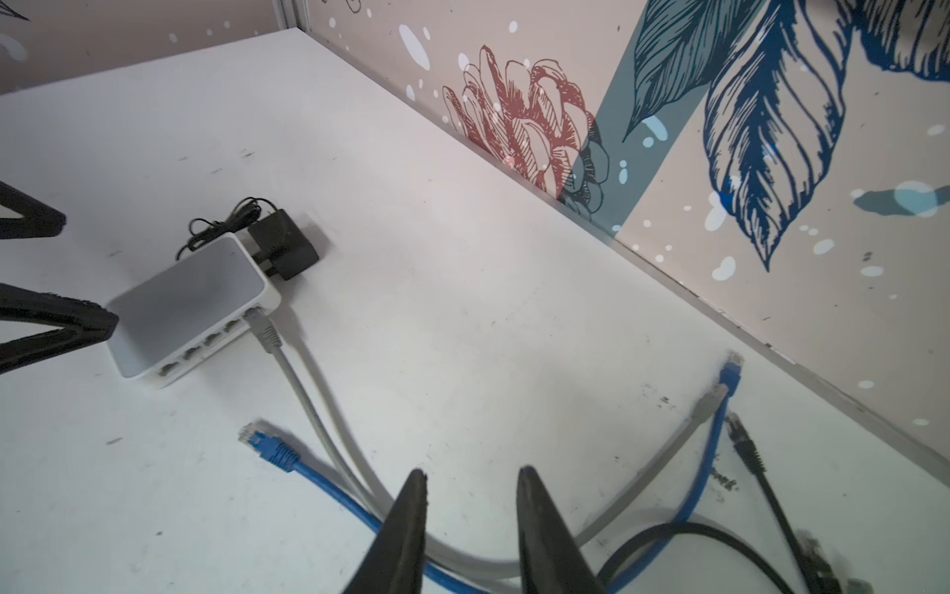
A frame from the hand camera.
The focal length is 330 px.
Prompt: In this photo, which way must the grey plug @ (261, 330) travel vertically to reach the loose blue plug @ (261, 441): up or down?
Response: Down

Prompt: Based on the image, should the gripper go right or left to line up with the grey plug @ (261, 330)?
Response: Left

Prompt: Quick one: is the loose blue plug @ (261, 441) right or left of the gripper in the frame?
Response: Left

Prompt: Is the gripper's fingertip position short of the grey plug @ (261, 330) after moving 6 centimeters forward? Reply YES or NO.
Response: YES

